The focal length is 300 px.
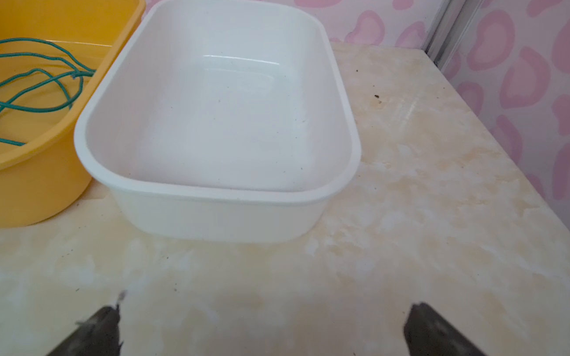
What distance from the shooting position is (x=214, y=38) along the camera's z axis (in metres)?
0.313

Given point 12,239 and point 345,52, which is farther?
point 345,52

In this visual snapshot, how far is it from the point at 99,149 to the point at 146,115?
84mm

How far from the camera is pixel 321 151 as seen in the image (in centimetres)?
23.3

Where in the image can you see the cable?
(26, 44)

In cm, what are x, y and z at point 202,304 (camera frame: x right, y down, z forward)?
(-4.8, 6.8, 17.3)

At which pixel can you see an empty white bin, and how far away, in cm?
[217, 218], 15.9 cm

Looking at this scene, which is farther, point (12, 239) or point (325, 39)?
point (325, 39)

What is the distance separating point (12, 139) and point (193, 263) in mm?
174

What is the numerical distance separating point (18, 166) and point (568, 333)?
1.080ft

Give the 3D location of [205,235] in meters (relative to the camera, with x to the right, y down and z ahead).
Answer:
(-0.049, 0.032, 0.178)

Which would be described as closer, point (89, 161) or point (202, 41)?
point (89, 161)

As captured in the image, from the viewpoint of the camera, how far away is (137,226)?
19.2 centimetres

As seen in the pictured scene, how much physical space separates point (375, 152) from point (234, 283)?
0.172 m

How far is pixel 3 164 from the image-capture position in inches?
5.13

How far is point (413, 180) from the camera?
265mm

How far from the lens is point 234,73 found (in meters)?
0.316

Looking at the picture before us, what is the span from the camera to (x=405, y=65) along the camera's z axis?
1.317ft

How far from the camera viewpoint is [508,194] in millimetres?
275
